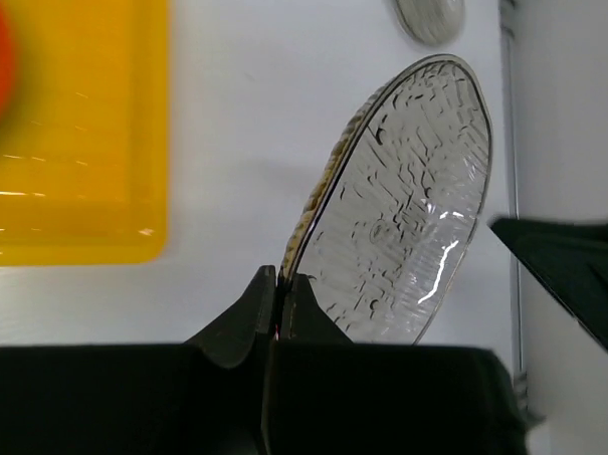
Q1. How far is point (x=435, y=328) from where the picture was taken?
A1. Roughly 20 in from the viewpoint.

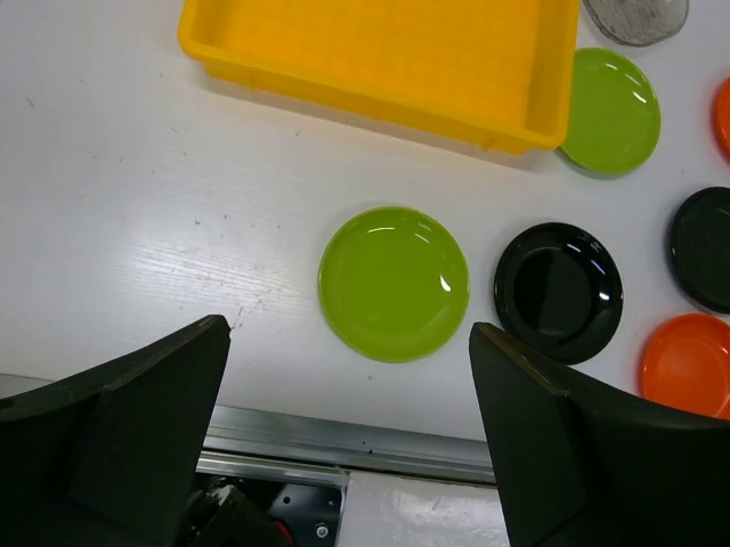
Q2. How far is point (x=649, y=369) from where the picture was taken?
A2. Roughly 19 in from the viewpoint.

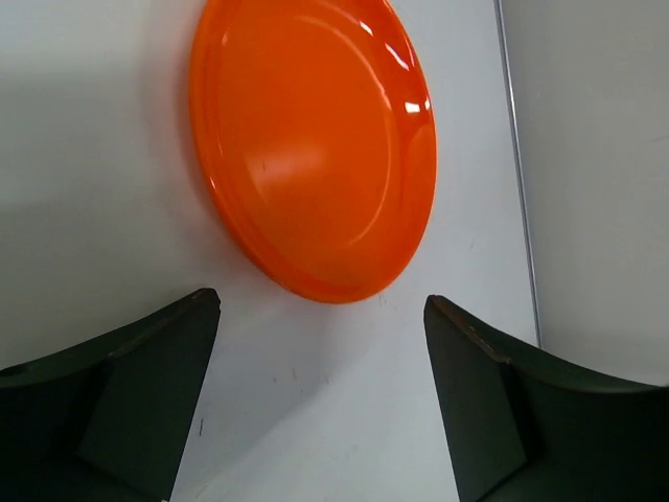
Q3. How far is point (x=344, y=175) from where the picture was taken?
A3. Roughly 8 in from the viewpoint.

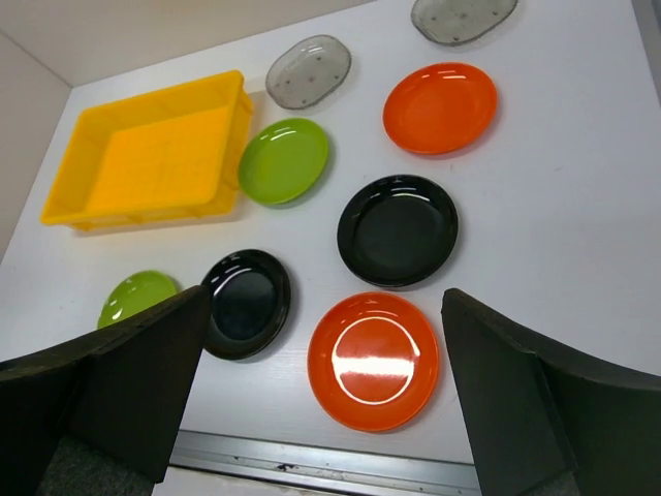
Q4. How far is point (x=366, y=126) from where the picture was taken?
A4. Roughly 23 in from the viewpoint.

